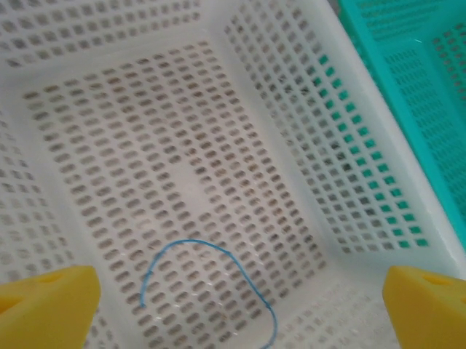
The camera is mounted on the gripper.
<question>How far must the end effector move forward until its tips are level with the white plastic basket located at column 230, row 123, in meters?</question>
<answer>0.198 m.</answer>
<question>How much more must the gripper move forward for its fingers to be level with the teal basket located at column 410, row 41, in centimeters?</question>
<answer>35.5 cm.</answer>
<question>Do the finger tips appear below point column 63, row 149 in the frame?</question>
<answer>Yes.</answer>
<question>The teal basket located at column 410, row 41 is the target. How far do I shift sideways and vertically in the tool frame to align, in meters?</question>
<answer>0.229 m to the right, then 0.070 m up.</answer>
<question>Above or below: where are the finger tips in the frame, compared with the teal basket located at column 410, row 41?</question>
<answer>Below.</answer>
